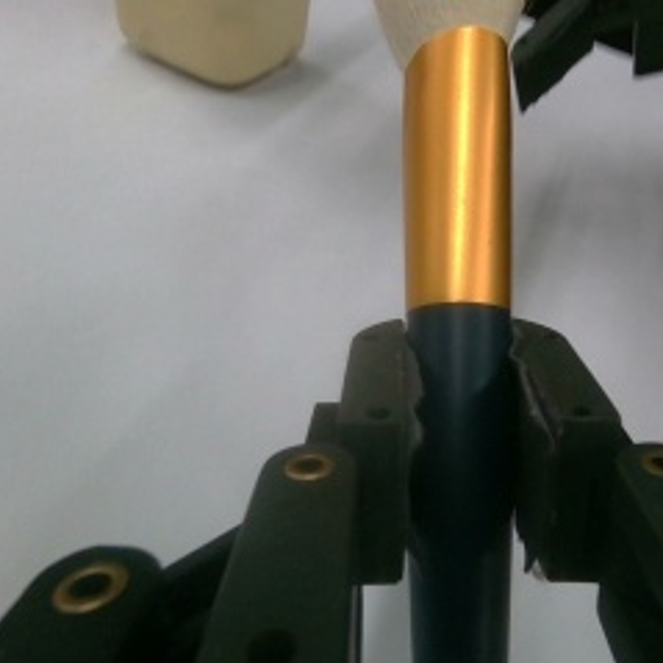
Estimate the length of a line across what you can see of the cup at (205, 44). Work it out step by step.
True span ≈ 8.9 cm
Opposite edges: (131, 44), (300, 44)
Apparent span = 300 - 131 = 169 px
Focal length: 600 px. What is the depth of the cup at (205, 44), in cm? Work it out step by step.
Depth = focal length · true span / apparent span = 600 · 8.9 / 169 = 31.6 cm
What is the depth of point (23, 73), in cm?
28.5
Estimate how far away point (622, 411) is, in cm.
22.5
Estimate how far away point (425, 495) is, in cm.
8.2
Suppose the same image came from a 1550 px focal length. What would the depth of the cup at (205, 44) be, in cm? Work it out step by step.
Depth = focal length · true span / apparent span = 1550 · 8.9 / 169 = 81.6 cm
